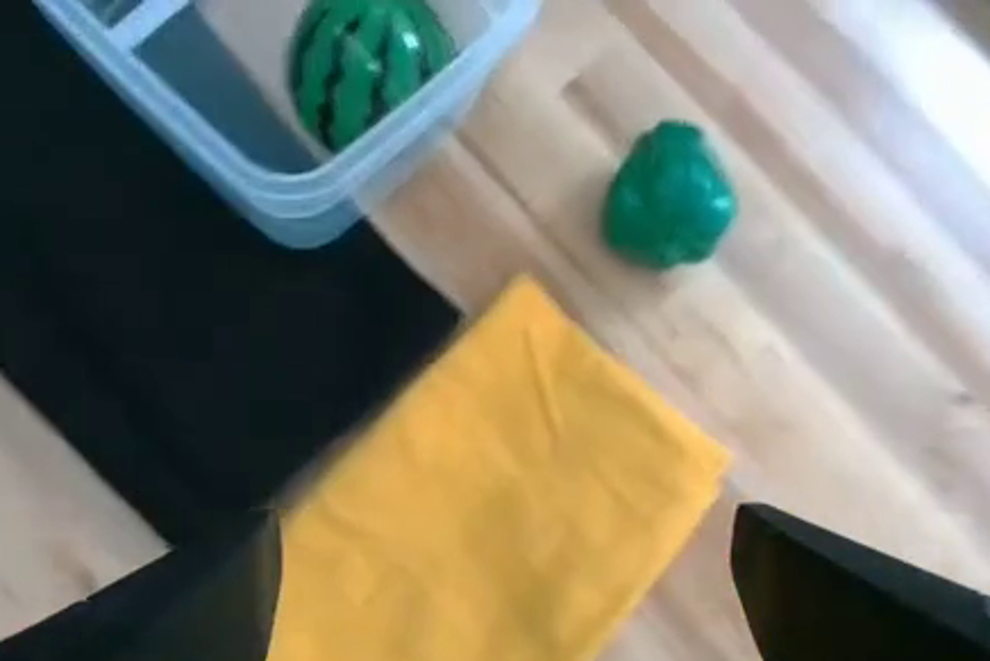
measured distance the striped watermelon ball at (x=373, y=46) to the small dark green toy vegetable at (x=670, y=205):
11.7 cm
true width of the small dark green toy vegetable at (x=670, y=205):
4.5 cm
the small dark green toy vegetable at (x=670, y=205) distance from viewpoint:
26.4 cm
